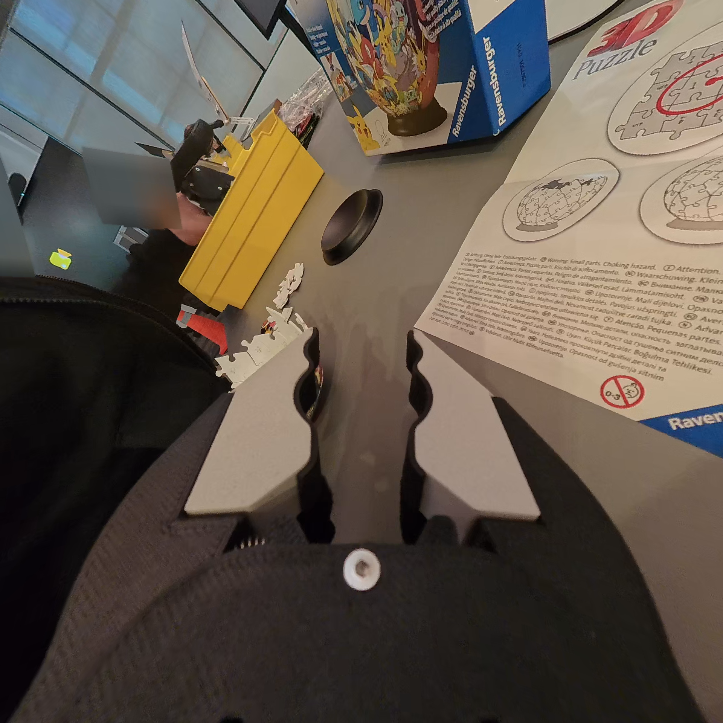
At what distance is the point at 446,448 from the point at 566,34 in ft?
0.96

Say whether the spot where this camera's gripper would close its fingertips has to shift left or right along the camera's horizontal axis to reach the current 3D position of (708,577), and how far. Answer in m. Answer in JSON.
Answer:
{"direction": "right", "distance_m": 0.090}

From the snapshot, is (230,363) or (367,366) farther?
(230,363)

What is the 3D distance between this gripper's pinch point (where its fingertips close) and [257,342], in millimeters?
151

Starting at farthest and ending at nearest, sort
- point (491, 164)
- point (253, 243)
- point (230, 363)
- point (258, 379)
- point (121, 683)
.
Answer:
point (253, 243)
point (230, 363)
point (491, 164)
point (258, 379)
point (121, 683)

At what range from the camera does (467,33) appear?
0.530 feet

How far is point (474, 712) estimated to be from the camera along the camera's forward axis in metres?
0.04

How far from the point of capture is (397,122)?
0.26 meters

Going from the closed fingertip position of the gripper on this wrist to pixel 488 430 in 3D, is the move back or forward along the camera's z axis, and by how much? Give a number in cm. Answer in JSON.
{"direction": "back", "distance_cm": 7.1}

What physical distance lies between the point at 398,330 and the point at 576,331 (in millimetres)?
105

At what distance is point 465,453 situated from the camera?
7.5 centimetres

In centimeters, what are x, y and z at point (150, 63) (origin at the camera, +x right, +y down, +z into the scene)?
(-250.9, -354.2, 360.5)

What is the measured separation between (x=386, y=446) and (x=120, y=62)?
559.2 centimetres

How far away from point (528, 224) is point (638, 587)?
16.3cm

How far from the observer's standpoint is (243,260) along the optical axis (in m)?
0.49

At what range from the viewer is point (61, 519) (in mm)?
176

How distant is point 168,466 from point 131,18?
5686 mm

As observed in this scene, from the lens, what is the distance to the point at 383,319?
0.22 m

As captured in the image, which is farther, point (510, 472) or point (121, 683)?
point (510, 472)

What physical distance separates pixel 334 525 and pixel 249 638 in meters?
0.15

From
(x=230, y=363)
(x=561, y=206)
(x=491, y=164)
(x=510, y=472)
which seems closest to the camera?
(x=510, y=472)

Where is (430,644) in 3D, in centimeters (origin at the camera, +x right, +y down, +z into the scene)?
(1.0, 3.9, 4.2)

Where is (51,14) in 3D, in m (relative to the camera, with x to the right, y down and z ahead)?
(-3.219, -3.607, 3.153)

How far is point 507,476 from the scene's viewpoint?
6.9cm

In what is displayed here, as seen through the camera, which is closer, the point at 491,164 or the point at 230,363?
the point at 491,164

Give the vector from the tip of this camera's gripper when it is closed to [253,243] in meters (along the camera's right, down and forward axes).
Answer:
(-0.172, -0.174, 0.332)

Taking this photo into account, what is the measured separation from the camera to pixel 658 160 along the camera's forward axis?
5.04 inches
